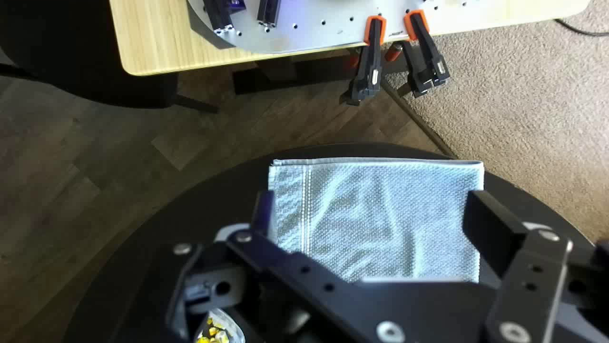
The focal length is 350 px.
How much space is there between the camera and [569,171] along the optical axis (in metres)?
1.306

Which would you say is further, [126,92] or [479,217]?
[126,92]

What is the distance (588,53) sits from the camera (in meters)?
1.247

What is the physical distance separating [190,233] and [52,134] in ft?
3.508

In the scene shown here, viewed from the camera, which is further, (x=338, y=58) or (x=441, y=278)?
(x=338, y=58)

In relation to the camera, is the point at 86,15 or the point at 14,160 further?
the point at 14,160

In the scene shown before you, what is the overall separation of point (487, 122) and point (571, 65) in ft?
1.142

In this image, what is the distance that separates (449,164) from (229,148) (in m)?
0.916

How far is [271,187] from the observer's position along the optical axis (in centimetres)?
54.3

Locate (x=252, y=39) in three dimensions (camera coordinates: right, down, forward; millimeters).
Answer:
(-80, -196, 513)

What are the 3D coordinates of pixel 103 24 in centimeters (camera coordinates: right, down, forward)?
(-45.8, -33.3, 78.5)

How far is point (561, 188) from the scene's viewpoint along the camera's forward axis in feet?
4.324

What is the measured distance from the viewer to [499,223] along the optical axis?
131mm

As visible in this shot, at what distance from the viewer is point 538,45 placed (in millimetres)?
1247

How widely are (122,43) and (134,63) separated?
0.034m

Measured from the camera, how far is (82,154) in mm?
1298

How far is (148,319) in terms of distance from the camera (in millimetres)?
81

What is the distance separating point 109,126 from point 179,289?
139.8cm

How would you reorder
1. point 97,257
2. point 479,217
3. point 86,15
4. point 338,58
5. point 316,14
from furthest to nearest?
point 97,257 > point 338,58 > point 86,15 > point 316,14 > point 479,217

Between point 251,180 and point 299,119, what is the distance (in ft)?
2.517

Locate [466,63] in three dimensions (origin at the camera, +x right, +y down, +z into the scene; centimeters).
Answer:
(57.6, -39.2, 125.8)

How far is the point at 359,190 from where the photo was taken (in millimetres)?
543

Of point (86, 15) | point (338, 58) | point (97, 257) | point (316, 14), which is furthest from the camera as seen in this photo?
point (97, 257)
